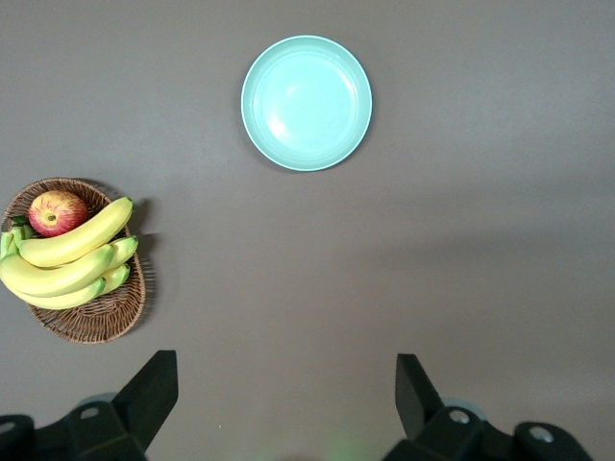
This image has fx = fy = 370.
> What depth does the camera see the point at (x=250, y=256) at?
The estimated depth of the point at (x=250, y=256) from the camera is 24.8in.
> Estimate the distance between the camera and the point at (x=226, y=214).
Seen from the camera, the point at (x=226, y=214) lies at a depth of 24.2in.
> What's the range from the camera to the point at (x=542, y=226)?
Looking through the camera, the point at (x=542, y=226) is about 24.6in away.
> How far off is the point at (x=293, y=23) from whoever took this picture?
The distance from the camera to the point at (x=293, y=23) is 22.3in.
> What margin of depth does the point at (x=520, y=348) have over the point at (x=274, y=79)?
The additional distance from the camera to the point at (x=520, y=348), beyond the point at (x=274, y=79), is 3.5in.
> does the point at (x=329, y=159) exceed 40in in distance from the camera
No.
